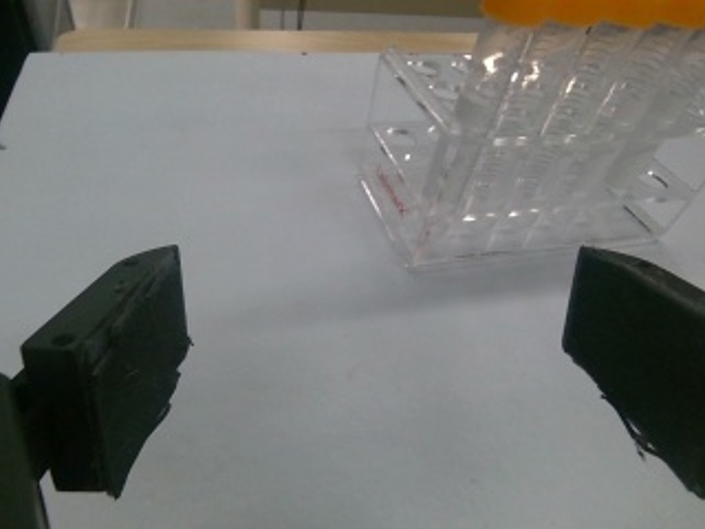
1. Taking depth into account, what's the distance between pixel (x=382, y=184) and pixel (x=358, y=137) (millimetres)? Digits only.
54
2. Taking depth into account, what's the distance between pixel (x=210, y=100) and pixel (x=324, y=349) (millimetres)? Digits only.
208
3. Taking depth into account, what's the distance between pixel (x=338, y=419) and pixel (x=322, y=483) (millimetres)? Digits only.
23
4. What is the distance between the camera and pixel (x=324, y=349) (millimetres)? Digits only.
190
5. What is the depth value of pixel (x=358, y=137) (millimetres)? Digits only.
307
6. What's the depth of pixel (x=338, y=419) in this frame (millimetres)? Digits only.
169
